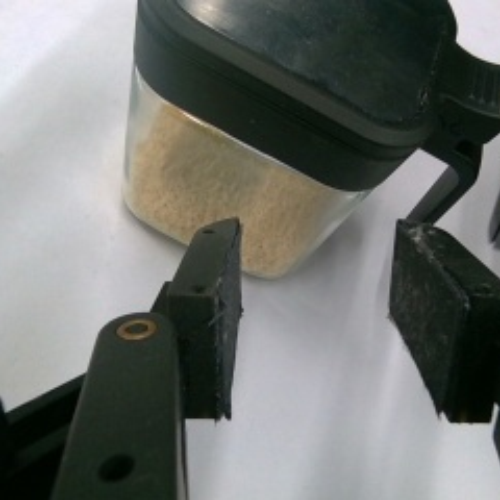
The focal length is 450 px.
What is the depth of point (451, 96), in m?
0.112
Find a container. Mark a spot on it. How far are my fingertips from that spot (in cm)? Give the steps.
Where the fingertips would meet: at (313, 258), depth ≈ 11.2 cm
Container: at (290, 101), depth ≈ 9.6 cm
Ahead = object depth − fingertip depth = 9.6 − 11.2 = -1.6 cm
Right of the fingertips ≈ -0.6 cm
Down from the fingertips ≈ -3.3 cm
Total distance = √(ahead² + right² + down²) = √((-1.6)² + (-0.6)² + (-3.3)²) = 3.7 cm
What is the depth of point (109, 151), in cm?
17.4
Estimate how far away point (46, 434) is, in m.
0.066
